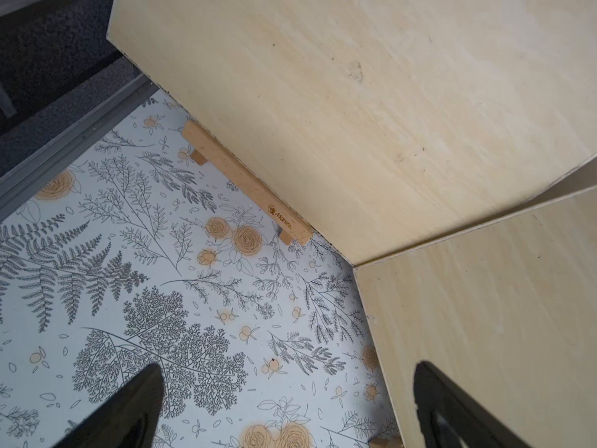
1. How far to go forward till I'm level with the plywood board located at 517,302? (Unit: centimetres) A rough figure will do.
11 centimetres
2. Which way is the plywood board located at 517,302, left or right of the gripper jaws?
right
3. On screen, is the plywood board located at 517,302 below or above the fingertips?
above
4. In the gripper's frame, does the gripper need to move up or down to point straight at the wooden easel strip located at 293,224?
down
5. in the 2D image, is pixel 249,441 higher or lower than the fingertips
lower
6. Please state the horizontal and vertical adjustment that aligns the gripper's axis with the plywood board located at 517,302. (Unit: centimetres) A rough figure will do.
right: 21 centimetres, down: 7 centimetres
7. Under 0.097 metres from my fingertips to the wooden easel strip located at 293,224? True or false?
false
